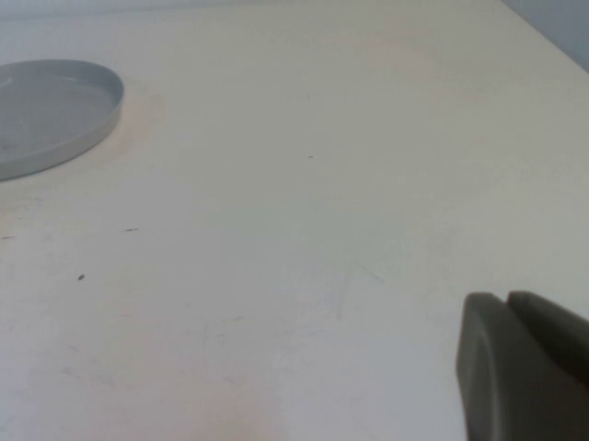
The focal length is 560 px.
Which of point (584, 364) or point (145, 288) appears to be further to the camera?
point (145, 288)

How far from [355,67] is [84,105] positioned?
26.2 centimetres

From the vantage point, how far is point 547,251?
1.156 feet

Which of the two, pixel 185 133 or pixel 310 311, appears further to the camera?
pixel 185 133

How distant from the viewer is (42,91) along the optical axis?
0.529 meters

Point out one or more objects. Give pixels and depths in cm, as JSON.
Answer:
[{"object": "grey plate", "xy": [47, 110], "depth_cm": 50.1}]

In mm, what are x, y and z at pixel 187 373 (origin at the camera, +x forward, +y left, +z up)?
(287, 54, -73)

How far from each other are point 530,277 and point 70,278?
0.277 meters

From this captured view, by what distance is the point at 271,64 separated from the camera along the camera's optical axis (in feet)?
1.881

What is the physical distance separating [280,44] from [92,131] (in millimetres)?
251

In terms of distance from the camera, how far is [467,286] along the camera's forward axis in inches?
13.00

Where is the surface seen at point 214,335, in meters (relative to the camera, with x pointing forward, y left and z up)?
(0.306, 0.043, -0.057)

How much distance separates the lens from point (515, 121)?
474 millimetres

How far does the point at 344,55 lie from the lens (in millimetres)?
585

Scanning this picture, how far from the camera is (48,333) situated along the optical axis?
310 mm

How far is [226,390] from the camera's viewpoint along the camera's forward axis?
0.916 feet

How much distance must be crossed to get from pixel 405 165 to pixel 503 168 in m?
0.073

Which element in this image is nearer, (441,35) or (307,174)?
(307,174)
